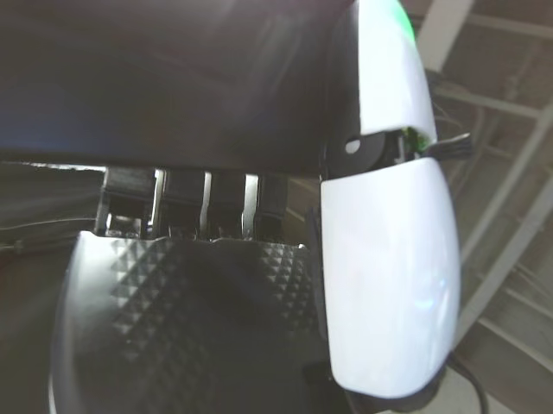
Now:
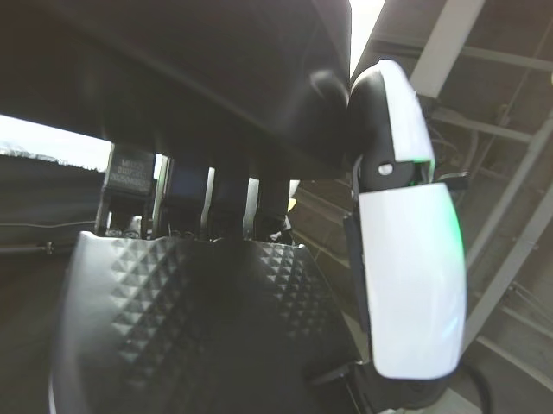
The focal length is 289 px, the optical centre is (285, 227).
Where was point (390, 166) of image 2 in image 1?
moved
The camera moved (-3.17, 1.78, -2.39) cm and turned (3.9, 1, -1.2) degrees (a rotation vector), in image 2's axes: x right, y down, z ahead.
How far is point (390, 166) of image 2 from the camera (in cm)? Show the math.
Match in image 1: it moved, so can't triangulate
Estimated depth ≈ 6.5 cm
